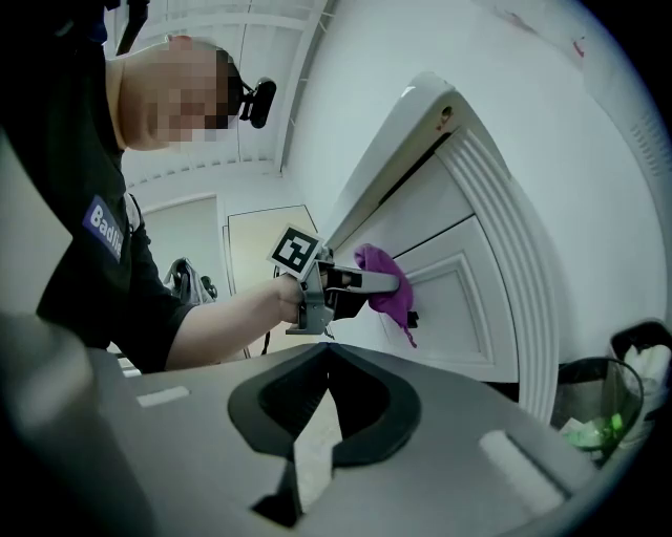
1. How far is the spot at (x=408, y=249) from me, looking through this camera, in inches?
approximately 10 inches
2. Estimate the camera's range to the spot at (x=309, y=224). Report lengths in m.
approximately 1.76 metres
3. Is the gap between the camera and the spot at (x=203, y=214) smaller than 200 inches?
yes
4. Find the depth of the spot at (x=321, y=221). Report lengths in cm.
approximately 158 centimetres
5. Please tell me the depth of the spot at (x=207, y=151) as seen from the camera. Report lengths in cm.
approximately 160 centimetres
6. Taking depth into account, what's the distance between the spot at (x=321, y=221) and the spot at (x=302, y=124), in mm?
approximately 1205 millimetres
